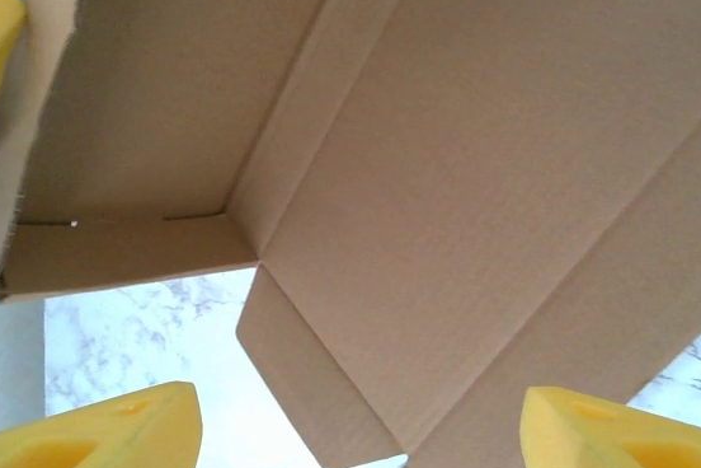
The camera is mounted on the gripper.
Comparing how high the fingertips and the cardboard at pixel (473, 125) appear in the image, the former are lower.
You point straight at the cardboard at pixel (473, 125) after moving 5cm to the right and 1cm up.
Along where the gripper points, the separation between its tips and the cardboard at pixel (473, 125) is 17cm.
